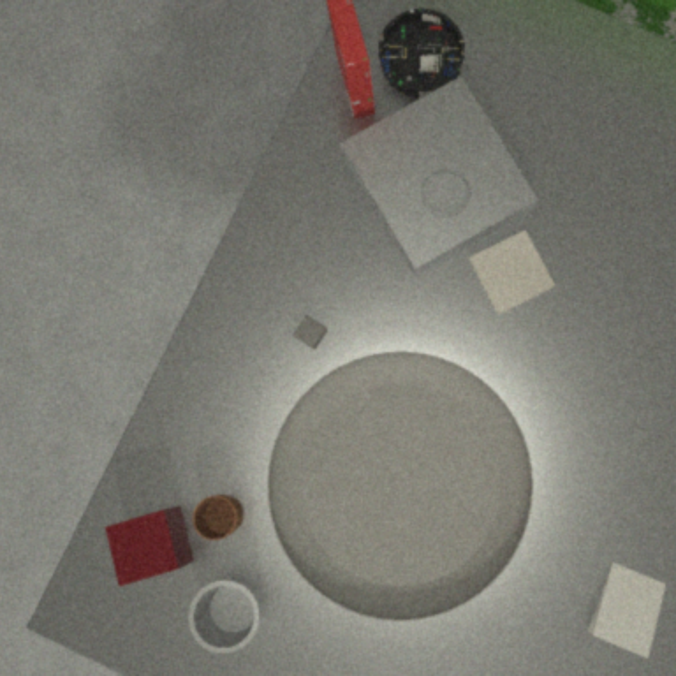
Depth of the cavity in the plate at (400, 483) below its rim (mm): 20 mm
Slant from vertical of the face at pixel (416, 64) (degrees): 90 degrees
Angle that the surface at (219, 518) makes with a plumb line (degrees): 89 degrees
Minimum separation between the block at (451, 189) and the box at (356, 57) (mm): 19 mm
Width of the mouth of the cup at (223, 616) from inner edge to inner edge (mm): 47 mm
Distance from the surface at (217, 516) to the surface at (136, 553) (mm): 71 mm
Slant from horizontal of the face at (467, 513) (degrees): 0 degrees
